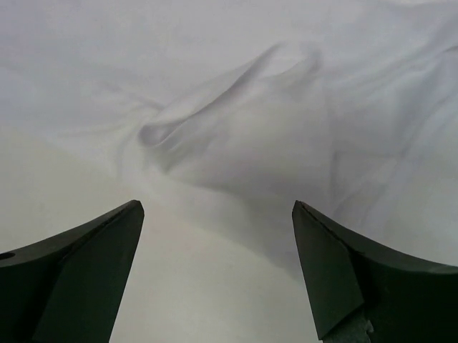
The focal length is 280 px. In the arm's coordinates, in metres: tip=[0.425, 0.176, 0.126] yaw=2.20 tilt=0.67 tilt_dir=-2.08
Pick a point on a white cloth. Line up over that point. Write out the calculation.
White cloth: at (328, 121)
Going straight down, the gripper lands at: (261, 161)
Error right in the image: about 0.053 m
Error up in the image: about 0.038 m
Image right, in the arm's axes = (cos(yaw), sin(yaw)) = (cos(2.20), sin(2.20)) = (-0.589, 0.808)
Image up, in the arm's axes = (-sin(yaw), cos(yaw)) = (-0.808, -0.589)
Move = error right * image right + error up * image up = 0.053 * (-0.589, 0.808) + 0.038 * (-0.808, -0.589) = (-0.062, 0.020) m
Target = tip + move = (0.425, 0.176) + (-0.062, 0.020) = (0.363, 0.196) m
Distance to move = sqrt((-0.062)^2 + 0.020^2) = 0.065 m
Lined up to begin with (within 0.02 m)? 0.065 >= 0.02, so no
